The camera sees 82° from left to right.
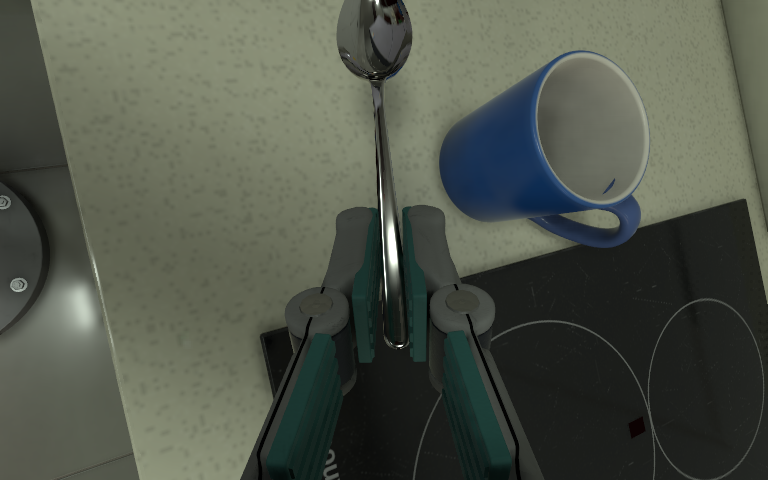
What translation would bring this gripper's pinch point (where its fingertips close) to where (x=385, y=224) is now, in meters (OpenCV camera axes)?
(-0.002, -0.013, 0.016)

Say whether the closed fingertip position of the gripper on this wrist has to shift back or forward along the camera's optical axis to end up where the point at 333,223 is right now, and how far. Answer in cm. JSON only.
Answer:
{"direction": "forward", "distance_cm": 12.8}

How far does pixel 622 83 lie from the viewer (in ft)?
0.76

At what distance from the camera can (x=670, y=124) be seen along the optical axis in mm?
385

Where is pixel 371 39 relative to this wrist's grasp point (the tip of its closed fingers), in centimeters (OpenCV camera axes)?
(-0.7, -8.6, 3.6)

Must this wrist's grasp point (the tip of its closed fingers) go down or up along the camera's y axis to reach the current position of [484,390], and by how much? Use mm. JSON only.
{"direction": "down", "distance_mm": 21}

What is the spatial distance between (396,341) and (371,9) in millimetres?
128

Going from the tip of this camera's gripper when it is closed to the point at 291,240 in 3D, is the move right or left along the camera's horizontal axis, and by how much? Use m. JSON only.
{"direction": "left", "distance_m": 0.056}

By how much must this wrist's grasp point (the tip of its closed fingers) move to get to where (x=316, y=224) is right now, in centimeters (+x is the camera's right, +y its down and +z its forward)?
(-4.2, -1.6, 12.4)

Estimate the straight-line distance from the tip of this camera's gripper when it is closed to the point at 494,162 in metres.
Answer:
0.12

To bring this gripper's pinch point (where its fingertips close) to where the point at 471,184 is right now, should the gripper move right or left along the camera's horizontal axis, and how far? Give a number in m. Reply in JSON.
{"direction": "right", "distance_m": 0.050}

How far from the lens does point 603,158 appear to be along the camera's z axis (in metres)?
0.26

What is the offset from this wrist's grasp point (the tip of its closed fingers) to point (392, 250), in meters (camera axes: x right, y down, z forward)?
(0.001, -0.004, 0.015)

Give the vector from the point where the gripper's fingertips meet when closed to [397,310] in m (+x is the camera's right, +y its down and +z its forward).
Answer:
(0.002, 0.017, 0.013)

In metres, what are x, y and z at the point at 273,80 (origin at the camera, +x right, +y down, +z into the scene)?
(-0.064, -0.093, 0.256)

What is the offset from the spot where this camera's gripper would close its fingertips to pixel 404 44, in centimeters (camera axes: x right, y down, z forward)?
(0.5, -8.1, 3.0)

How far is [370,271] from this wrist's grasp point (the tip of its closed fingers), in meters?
0.02

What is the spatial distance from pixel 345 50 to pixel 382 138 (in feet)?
0.14

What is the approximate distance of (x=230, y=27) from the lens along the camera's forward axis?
24.9 centimetres

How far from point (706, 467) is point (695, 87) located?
331mm
